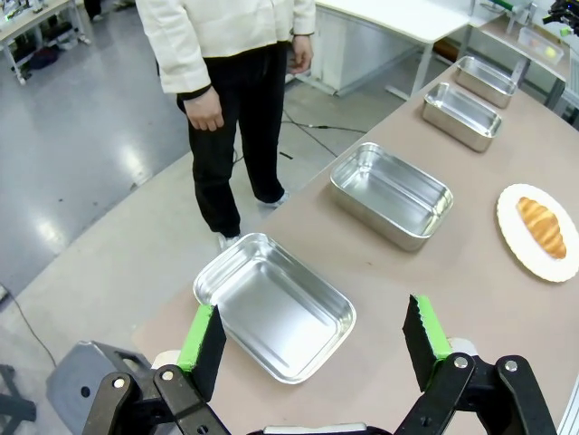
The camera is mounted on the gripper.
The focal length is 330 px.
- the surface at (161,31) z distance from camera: 58 centimetres
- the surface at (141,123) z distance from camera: 206 centimetres
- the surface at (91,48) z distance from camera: 294 centimetres
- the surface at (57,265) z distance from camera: 144 centimetres
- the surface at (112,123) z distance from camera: 208 centimetres
